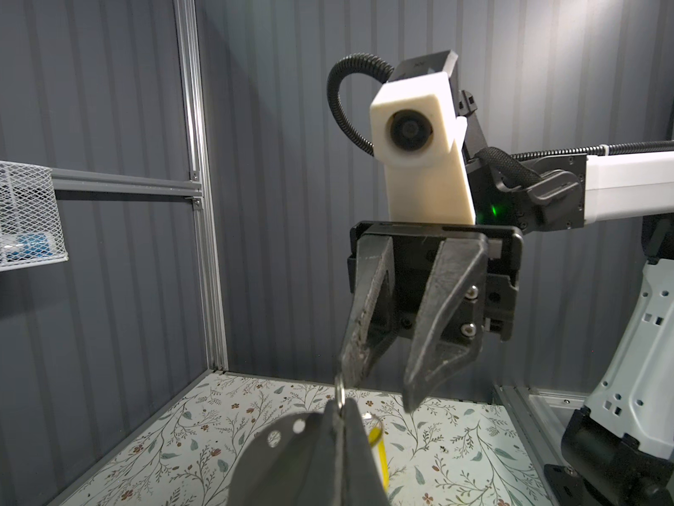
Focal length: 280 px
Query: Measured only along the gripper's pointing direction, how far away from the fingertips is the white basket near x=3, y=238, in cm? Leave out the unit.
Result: 22.3
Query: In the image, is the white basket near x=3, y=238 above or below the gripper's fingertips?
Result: above
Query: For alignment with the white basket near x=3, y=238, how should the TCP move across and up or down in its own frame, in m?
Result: left by 0.359 / down by 0.035
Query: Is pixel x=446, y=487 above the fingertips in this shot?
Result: no
